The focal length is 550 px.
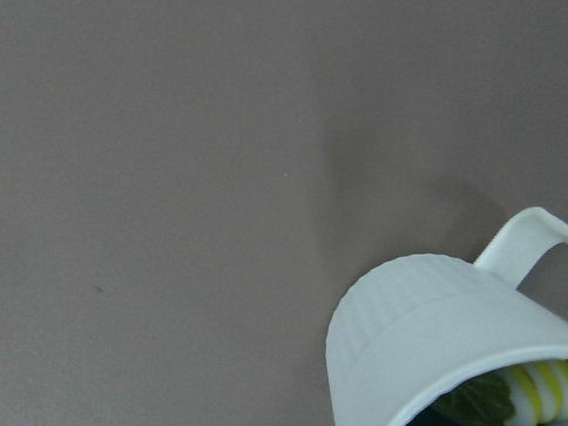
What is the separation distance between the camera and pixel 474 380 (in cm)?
18.3

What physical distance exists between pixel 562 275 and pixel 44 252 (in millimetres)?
203

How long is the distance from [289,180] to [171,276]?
0.06 meters

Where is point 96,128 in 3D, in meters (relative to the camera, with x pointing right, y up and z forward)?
(-0.070, 0.032, 0.203)

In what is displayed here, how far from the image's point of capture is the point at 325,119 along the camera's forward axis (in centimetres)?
20.4

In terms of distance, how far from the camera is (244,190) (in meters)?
0.21

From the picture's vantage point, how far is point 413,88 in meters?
0.20

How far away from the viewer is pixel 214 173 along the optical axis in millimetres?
207

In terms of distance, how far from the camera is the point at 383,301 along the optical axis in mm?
182

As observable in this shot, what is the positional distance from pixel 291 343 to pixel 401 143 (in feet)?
0.29

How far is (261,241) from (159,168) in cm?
4.8

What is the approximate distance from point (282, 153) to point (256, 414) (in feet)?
0.35

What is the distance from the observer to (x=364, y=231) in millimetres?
212

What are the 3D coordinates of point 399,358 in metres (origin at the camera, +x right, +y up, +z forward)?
(0.031, -0.039, 0.148)

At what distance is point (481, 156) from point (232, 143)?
0.311ft

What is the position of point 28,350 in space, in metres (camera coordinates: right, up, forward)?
(-0.101, -0.054, 0.216)

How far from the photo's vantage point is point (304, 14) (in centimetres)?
19.8

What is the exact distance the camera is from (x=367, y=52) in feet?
0.66
